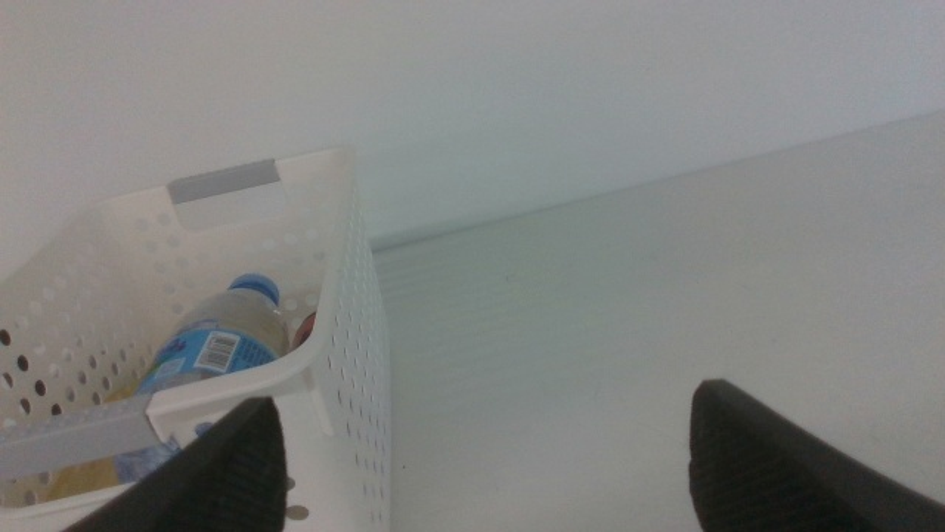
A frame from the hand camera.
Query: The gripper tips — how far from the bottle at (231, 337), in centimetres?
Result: 26.9cm
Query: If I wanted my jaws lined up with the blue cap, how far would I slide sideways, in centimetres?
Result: 15.4cm left
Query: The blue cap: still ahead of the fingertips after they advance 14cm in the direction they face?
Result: yes
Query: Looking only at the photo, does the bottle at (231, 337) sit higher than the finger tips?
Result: yes
